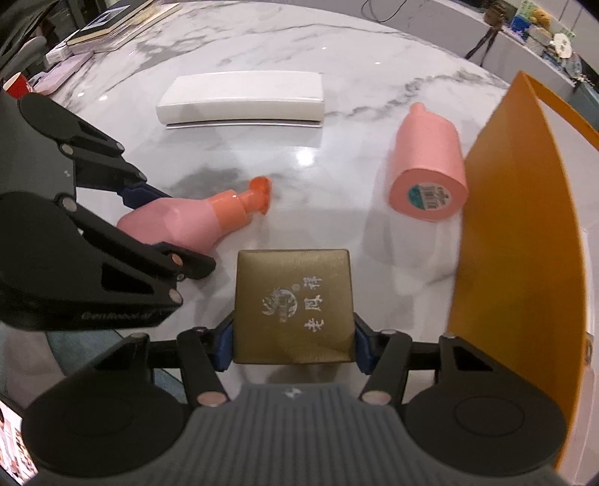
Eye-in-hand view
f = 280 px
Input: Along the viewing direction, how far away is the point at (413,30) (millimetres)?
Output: 1077 millimetres
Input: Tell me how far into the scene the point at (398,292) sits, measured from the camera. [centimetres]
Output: 18.0 centimetres
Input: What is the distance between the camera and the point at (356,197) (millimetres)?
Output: 208 millimetres
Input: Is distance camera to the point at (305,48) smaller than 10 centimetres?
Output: No
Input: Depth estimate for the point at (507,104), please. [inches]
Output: 5.8 inches
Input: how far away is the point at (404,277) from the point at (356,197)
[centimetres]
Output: 7.0 centimetres
